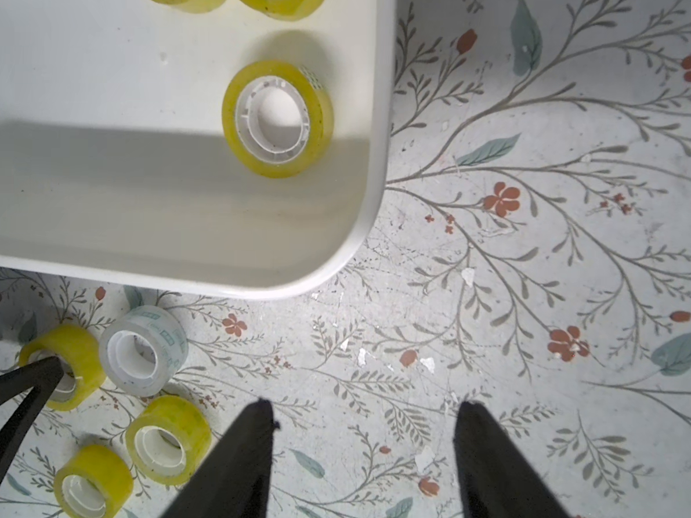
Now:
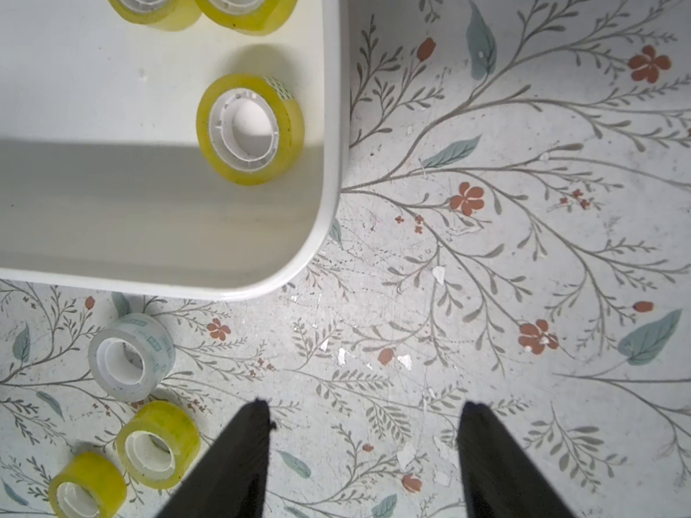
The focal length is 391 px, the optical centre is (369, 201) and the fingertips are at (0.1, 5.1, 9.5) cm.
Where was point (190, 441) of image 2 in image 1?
[202, 437]
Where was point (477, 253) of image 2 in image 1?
[510, 256]
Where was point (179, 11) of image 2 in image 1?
out of view
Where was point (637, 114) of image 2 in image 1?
[688, 117]
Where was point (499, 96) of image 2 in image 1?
[542, 93]
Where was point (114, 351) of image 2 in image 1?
[125, 344]
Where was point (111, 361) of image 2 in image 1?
[122, 354]
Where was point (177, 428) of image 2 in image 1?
[189, 424]
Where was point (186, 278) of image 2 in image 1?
[205, 275]
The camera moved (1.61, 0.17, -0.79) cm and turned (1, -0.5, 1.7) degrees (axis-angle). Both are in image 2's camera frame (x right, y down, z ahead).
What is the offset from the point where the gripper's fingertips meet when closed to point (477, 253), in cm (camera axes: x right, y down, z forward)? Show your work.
Same point in image 1: (510, 256)
Lens distortion: small
Corrected for the turn = (510, 256) rotated by (-1, 0.5, -1.7) degrees = (516, 259)
Parallax in x = 516 - 477 = 39 px
Pixels from centre = 516 - 369 = 147 px
Depth = (focal length * move right - pixels from centre * move ahead) / parallax = (391 * 1.61 - 147 * (-0.79)) / 39 = (629.51 - (-116.13)) / 39 = 745.64 / 39 = 19.1 cm
Right of the camera = (x - centre x) * depth / focal length = (477 - 369) * 19.1 / 391 = 5.3 cm
Down from the camera = (y - centre y) * depth / focal length = (253 - 201) * 19.1 / 391 = 2.5 cm
Offset = (right, down, depth) - fingertips = (5.3, 2.5, 19.1) - (0.1, 5.1, 9.5) = (5.2, -2.6, 9.6) cm
If I closed now, would that point be between the fingertips? no
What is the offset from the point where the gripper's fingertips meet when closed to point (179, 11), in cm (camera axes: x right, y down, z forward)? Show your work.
Same point in image 1: out of view, so can't triangulate
Depth by eye ≈ 18.1 cm
Right of the camera ≈ -8.8 cm
Down from the camera ≈ -8.2 cm
Offset = (right, down, depth) - fingertips = (-8.8, -8.2, 18.1) - (0.1, 5.1, 9.5) = (-8.9, -13.3, 8.6) cm
If I closed now, would that point be between the fingertips? no
